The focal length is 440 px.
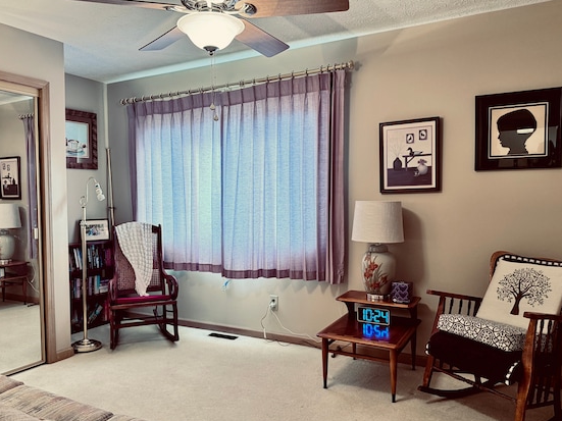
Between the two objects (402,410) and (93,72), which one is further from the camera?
(93,72)

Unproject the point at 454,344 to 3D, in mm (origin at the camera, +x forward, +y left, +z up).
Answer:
(2632, -1034, -799)

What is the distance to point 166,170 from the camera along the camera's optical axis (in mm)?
4389

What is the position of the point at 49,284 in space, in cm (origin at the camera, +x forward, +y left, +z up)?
(349, 188, -61)

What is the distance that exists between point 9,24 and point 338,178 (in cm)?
274

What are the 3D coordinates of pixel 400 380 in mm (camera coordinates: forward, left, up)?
(3151, -857, -1226)

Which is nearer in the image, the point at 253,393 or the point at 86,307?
the point at 253,393

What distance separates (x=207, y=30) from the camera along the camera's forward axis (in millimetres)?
2162

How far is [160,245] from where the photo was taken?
4.24 m

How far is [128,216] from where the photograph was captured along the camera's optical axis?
473 centimetres

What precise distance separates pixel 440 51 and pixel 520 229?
1447mm

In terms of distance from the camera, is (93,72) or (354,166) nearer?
(354,166)

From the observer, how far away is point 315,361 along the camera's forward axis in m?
3.50

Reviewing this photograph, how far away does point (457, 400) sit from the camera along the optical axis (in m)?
2.83

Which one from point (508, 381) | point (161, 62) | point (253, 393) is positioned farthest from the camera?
point (161, 62)

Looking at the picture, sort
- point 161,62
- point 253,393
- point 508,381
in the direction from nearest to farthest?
point 508,381 → point 253,393 → point 161,62

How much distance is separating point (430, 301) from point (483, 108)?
150 centimetres

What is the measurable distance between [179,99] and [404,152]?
7.32 ft

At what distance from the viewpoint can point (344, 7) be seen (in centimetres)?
216

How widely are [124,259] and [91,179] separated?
107 centimetres

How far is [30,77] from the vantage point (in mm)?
3346

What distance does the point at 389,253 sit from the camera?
11.0 feet

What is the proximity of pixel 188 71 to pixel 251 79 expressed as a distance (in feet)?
2.44
